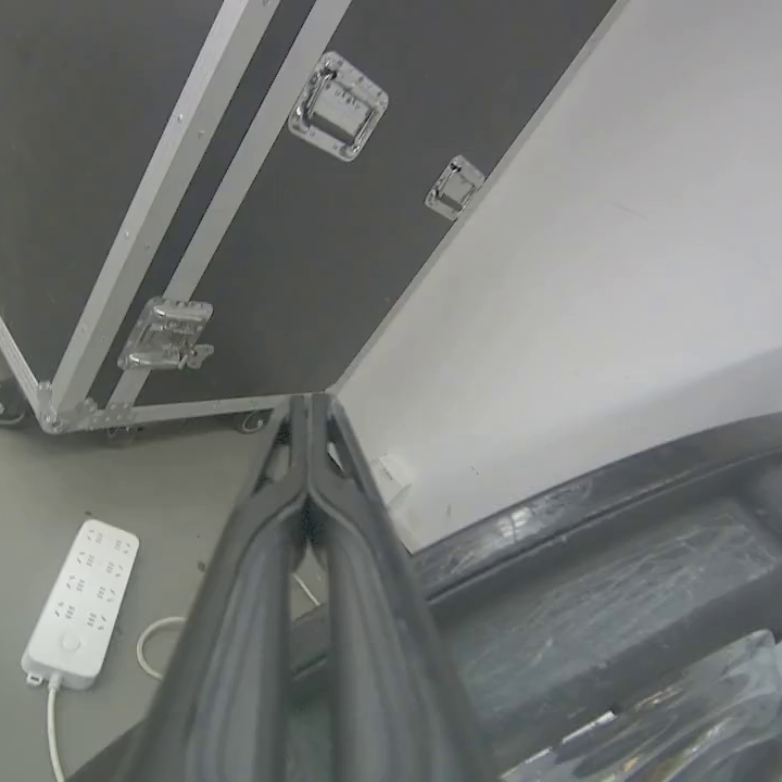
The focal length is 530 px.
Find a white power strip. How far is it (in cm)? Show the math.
Location: (79, 602)
Edge pixels: (31, 635), (104, 660)
Apparent size = sqrt((104 - 31)**2 + (660 - 635)**2) = 77 px
Real size ~ 10.0 cm
Depth = focal length * real size / apparent size = 530 * 10.0 / 77 = 68.8 cm
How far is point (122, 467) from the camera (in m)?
1.05
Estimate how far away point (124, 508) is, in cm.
96.9
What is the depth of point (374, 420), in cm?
128.3
